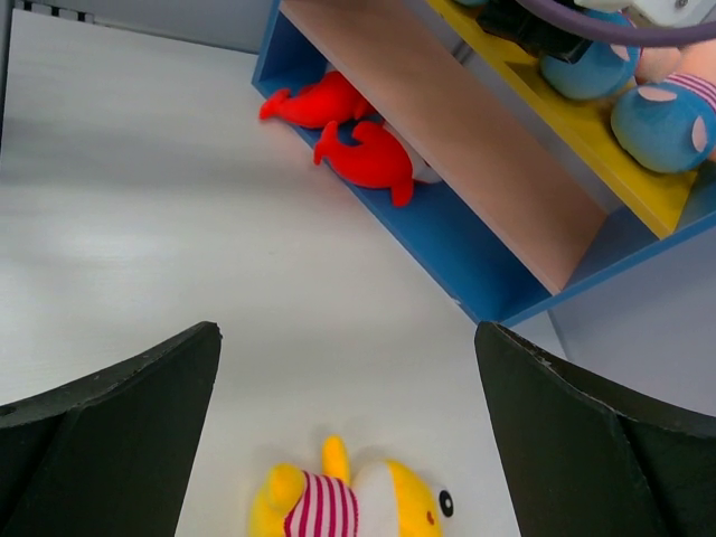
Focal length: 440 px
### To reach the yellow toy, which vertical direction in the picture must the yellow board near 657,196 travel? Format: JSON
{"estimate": "down"}

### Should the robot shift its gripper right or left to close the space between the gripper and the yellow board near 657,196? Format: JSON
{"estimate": "right"}

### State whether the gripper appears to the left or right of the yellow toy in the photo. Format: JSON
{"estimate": "left"}

